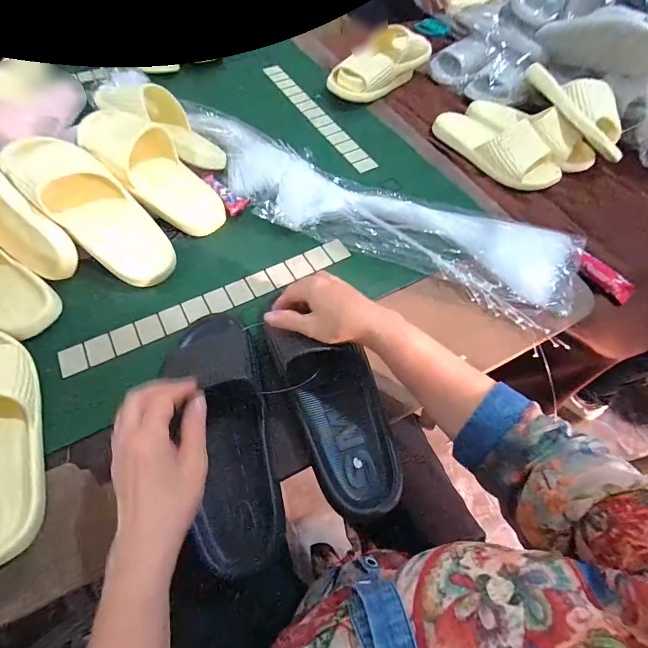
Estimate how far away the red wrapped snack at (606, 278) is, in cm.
51.4
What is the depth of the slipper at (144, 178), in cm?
55.4
